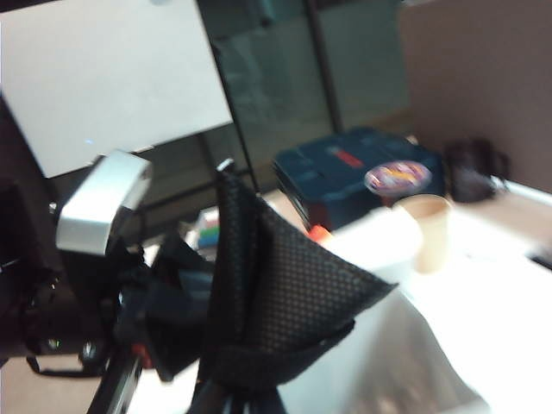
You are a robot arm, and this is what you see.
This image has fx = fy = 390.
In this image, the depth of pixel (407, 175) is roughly 61.9 cm.
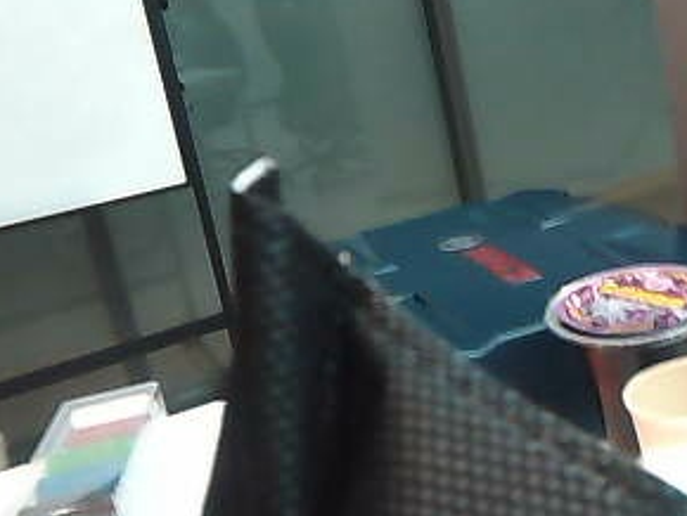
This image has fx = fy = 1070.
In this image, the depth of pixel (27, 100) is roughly 250.6 cm.
